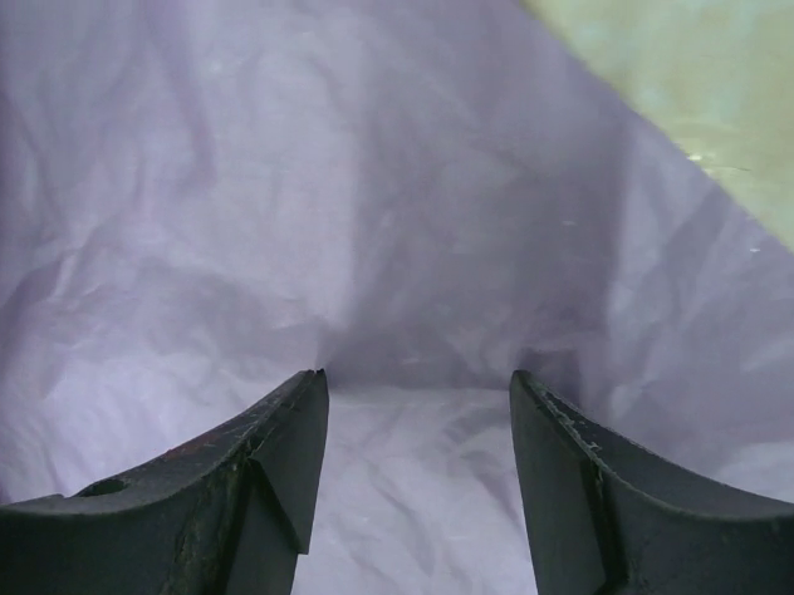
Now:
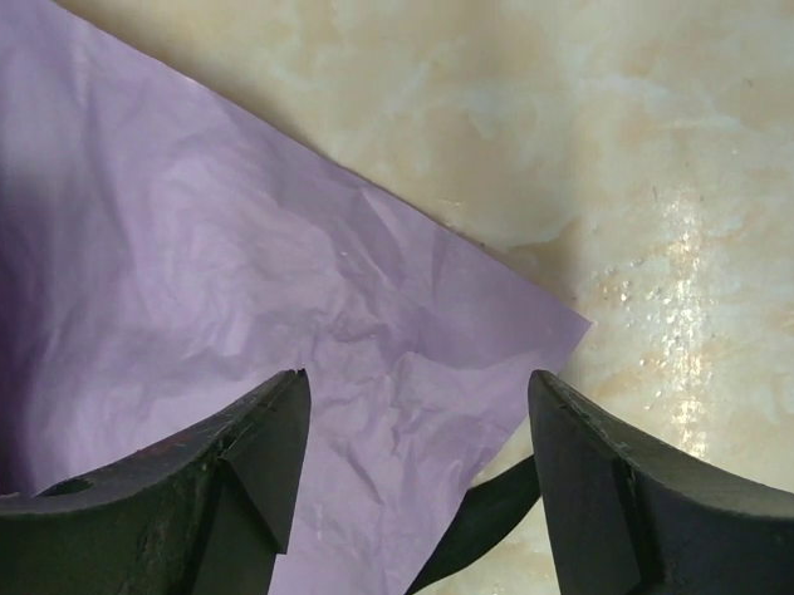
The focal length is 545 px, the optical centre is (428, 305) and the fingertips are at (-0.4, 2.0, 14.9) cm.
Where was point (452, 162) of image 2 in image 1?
[777, 109]
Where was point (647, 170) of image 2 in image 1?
out of view
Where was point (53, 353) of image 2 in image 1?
[64, 291]
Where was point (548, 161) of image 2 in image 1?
out of view
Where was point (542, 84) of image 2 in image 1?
out of view
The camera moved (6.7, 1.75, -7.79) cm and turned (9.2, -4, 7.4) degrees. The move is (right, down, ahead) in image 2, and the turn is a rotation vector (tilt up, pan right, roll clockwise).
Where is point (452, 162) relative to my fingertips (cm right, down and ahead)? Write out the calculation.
Same point in image 1: (777, 109)
Lens distortion: small
Corrected for the turn = (777, 109) rotated by (-9.2, 4, -7.4) degrees = (790, 152)
Shift in x = 790 - 452 = 338 px
Pixels from centre = 790 - 428 = 362 px
Depth = (focal length * move right - pixels from centre * move ahead) / shift = (545 * 6.7 - 362 * (-7.79)) / 338 = (3651.5 - (-2819.98)) / 338 = 6471.48 / 338 = 19.1 cm
Right of the camera = (x - centre x) * depth / focal length = (452 - 428) * 19.1 / 545 = 0.8 cm
Down from the camera = (y - centre y) * depth / focal length = (162 - 305) * 19.1 / 545 = -5.0 cm
Offset = (right, down, depth) - fingertips = (0.8, -5.0, 19.1) - (-0.4, 2.0, 14.9) = (1.2, -7.0, 4.2) cm
Would the fingertips close on that exact spot? no
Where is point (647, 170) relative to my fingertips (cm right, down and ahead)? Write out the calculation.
Same point in image 1: out of view, so can't triangulate
Depth ≈ 18.3 cm
Right of the camera = (x - centre x) * depth / focal length = (647 - 428) * 18.3 / 545 = 7.4 cm
Down from the camera = (y - centre y) * depth / focal length = (170 - 305) * 18.3 / 545 = -4.5 cm
Offset = (right, down, depth) - fingertips = (7.4, -4.5, 18.3) - (-0.4, 2.0, 14.9) = (7.8, -6.5, 3.4) cm
Would the fingertips close on that exact spot? no
